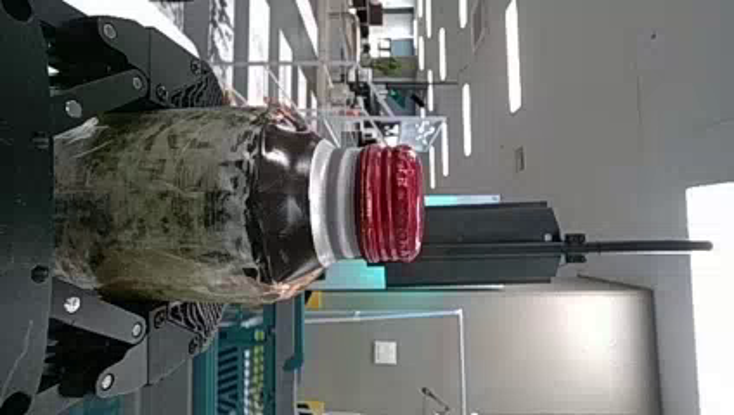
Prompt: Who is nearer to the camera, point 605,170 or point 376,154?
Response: point 376,154

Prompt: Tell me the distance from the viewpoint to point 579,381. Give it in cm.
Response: 213

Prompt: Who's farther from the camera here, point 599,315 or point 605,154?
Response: point 605,154

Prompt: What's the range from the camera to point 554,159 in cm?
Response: 340

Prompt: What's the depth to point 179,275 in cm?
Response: 12

